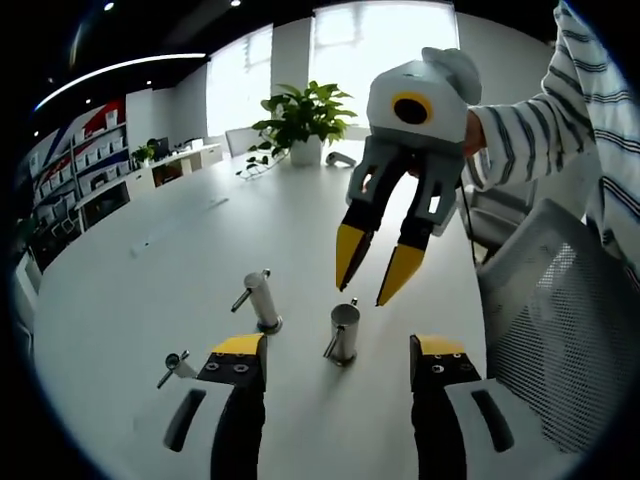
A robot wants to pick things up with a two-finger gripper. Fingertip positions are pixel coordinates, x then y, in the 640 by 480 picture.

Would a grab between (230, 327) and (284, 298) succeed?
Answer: Yes

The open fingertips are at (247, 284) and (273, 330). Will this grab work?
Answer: Yes

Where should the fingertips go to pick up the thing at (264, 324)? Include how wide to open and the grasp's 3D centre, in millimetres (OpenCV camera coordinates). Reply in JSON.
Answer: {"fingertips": [[237, 332], [276, 285]], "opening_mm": 64, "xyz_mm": [-69, 57, 177]}

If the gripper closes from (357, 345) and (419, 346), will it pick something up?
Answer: No

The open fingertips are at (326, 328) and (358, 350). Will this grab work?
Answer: Yes

